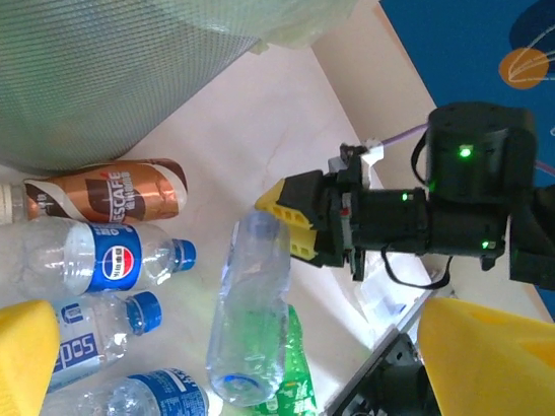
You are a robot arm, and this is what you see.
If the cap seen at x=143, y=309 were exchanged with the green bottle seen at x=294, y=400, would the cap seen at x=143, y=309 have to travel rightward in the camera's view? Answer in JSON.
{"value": "yes"}
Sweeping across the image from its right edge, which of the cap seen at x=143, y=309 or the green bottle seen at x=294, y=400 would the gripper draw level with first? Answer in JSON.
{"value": "the green bottle"}
